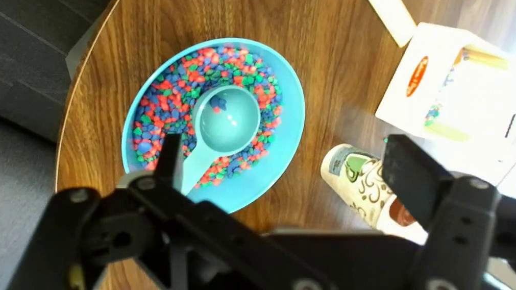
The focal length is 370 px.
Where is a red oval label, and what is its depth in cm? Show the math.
Pixel: (418, 73)
Endpoints: (407, 96), (427, 56)
Size in the image = sqrt((427 - 407)**2 + (96 - 56)**2) = 45 px
Actual size ~ 5.3 cm
Depth = focal length * actual size / size in the image = 370 * 5.3 / 45 = 43.6 cm
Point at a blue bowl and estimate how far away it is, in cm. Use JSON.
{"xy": [239, 189], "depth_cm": 38.3}
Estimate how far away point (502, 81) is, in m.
0.512
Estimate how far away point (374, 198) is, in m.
0.411
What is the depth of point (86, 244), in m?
0.095
